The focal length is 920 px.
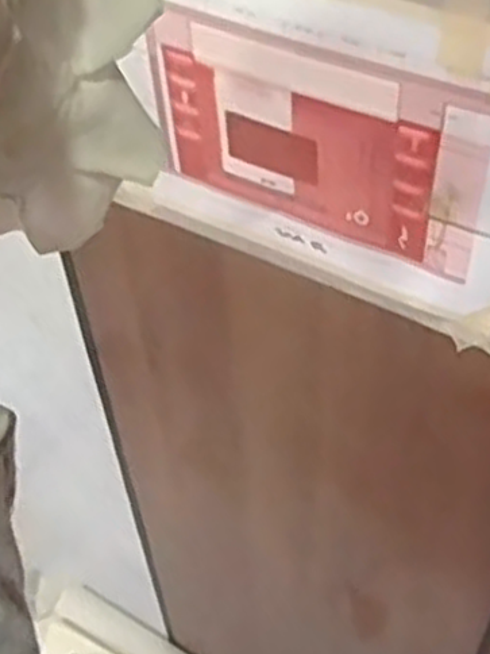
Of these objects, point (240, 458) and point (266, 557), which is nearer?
point (240, 458)

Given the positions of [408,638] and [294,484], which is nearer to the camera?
[294,484]

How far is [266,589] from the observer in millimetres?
1168

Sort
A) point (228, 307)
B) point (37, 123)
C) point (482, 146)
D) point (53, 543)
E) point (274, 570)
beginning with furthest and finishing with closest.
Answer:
point (53, 543) > point (274, 570) > point (228, 307) > point (482, 146) > point (37, 123)

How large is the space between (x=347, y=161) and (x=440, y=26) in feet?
0.364

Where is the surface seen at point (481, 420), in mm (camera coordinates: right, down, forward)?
(174, 69, 679)

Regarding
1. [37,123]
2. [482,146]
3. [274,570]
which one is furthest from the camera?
[274,570]

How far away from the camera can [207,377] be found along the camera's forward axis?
0.861 metres

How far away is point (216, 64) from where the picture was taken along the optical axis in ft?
1.887

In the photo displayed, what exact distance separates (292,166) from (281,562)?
0.605 meters

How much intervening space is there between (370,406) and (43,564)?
1.086 meters

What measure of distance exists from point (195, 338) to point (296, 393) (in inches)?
4.15

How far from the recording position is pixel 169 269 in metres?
0.761

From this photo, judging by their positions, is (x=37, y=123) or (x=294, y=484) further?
(x=294, y=484)

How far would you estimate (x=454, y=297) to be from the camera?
0.598m

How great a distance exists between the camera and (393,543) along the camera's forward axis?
2.837ft

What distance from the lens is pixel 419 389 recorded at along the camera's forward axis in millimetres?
696

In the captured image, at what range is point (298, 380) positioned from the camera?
78.1cm

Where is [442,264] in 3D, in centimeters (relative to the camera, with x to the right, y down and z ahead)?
(12.4, -3.9, 58.4)

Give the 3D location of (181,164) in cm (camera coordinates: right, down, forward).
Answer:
(-4.5, -11.4, 66.2)

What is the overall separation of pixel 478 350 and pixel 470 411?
0.068 metres

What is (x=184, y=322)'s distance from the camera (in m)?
0.815

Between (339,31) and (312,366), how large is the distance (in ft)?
1.025
